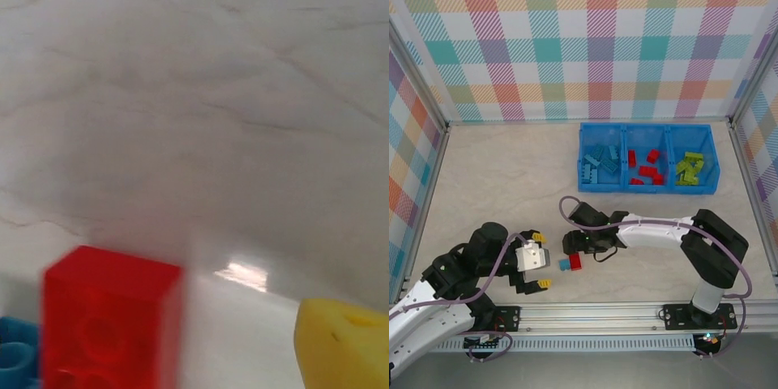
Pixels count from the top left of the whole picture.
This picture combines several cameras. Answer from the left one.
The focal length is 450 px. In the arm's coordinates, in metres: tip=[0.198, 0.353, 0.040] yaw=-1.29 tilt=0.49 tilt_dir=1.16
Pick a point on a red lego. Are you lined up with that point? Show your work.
Red lego: pixel (107, 341)
Where the gripper would land: (159, 304)
Gap right in the picture: about -0.013 m
Gap up in the picture: about -0.012 m
Picture right, in the arm's axes = (cos(yaw), sin(yaw)) = (cos(-1.29), sin(-1.29)) = (0.277, -0.961)
Picture up, in the arm's axes = (-sin(yaw), cos(yaw)) = (0.961, 0.277)
Move = gap right * picture right + gap up * picture up = -0.013 * (0.277, -0.961) + (-0.012) * (0.961, 0.277) = (-0.015, 0.009) m
Target = tip + move = (0.198, 0.353) + (-0.015, 0.009) = (0.183, 0.362) m
Distance to move = sqrt((-0.015)^2 + 0.009^2) = 0.017 m
Lined up (within 0.02 m)? 0.017 < 0.02, so yes
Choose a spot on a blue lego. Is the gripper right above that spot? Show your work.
Blue lego: pixel (13, 357)
Where the gripper would land: (159, 304)
Gap right in the picture: about -0.048 m
Gap up in the picture: about -0.030 m
Picture right, in the arm's axes = (cos(yaw), sin(yaw)) = (cos(-1.29), sin(-1.29)) = (0.277, -0.961)
Picture up, in the arm's axes = (-sin(yaw), cos(yaw)) = (0.961, 0.277)
Move = gap right * picture right + gap up * picture up = -0.048 * (0.277, -0.961) + (-0.030) * (0.961, 0.277) = (-0.042, 0.038) m
Target = tip + move = (0.198, 0.353) + (-0.042, 0.038) = (0.156, 0.391) m
Distance to move = sqrt((-0.042)^2 + 0.038^2) = 0.057 m
Lined up (within 0.02 m)? 0.057 >= 0.02, so no
